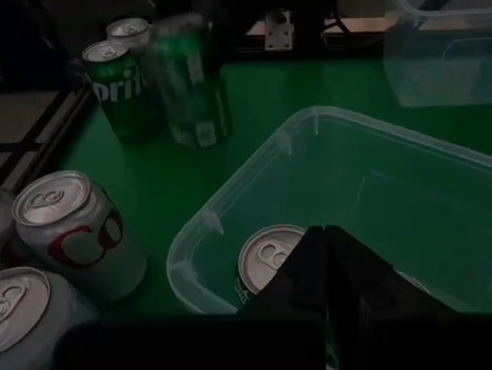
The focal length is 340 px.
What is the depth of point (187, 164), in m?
0.454
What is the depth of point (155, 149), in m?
0.475
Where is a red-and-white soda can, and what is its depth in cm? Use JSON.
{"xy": [66, 213], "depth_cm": 24.7}
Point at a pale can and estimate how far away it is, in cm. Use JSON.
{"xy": [21, 307], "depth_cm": 20.2}
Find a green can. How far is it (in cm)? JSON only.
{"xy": [116, 77], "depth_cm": 40.9}
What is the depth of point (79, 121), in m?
0.517
